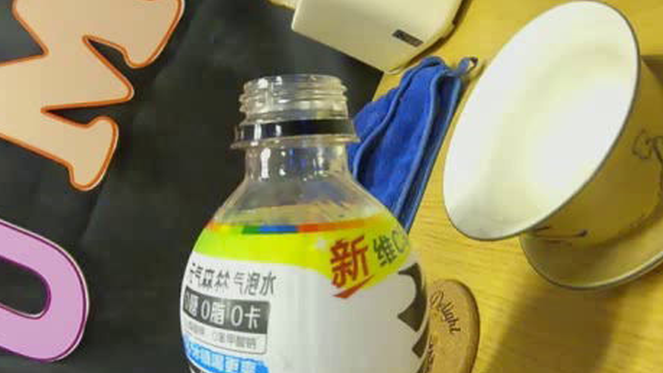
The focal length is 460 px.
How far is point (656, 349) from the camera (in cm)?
9.0
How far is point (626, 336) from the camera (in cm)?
10.2
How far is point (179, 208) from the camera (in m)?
0.659
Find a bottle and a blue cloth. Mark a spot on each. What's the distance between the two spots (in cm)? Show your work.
Bottle: at (301, 276), depth ≈ 8.4 cm
Blue cloth: at (405, 120), depth ≈ 32.8 cm
Gap in the image plane ≈ 11.9 cm
Depth gap = 32.8 - 8.4 = 24.4 cm
Total distance = √(gap in the image plane² + depth gap²) = √(11.9² + 24.4²) = 27.1 cm
